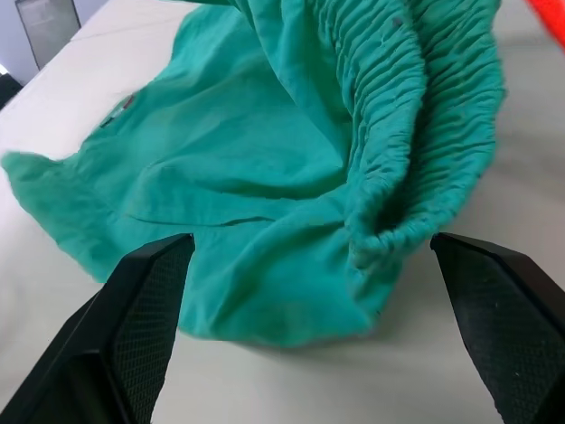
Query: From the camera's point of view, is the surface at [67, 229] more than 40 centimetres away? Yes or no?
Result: No
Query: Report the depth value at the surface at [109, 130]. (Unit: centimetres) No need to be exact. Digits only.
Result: 24
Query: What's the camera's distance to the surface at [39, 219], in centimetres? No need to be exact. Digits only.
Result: 21
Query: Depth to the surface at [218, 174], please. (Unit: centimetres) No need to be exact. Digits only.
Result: 17
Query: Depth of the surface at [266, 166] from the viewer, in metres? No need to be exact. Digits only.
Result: 0.17
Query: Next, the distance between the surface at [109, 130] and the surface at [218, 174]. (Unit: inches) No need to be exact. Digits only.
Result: 5
